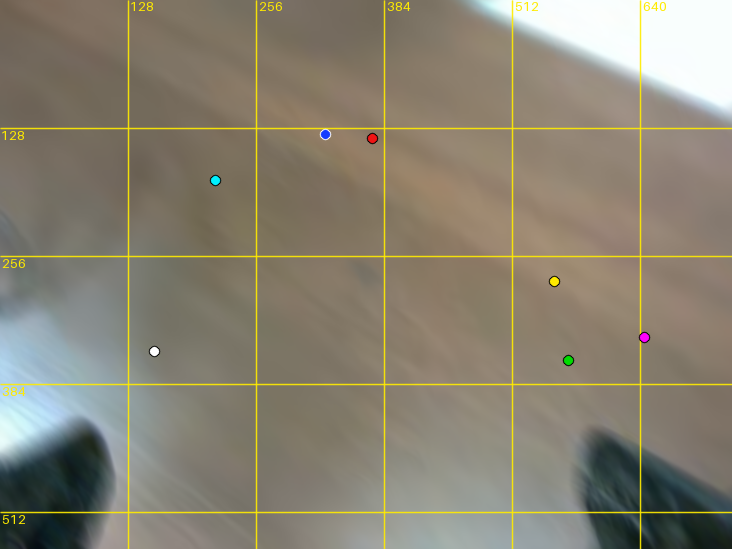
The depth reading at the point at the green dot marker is 0.312 m.
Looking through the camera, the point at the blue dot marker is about 0.347 m away.
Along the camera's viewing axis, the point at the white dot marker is 0.343 m out.
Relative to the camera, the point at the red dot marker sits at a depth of 0.342 m.
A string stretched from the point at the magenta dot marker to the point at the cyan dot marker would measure 0.302 m.
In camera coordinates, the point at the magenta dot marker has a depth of 0.308 m.
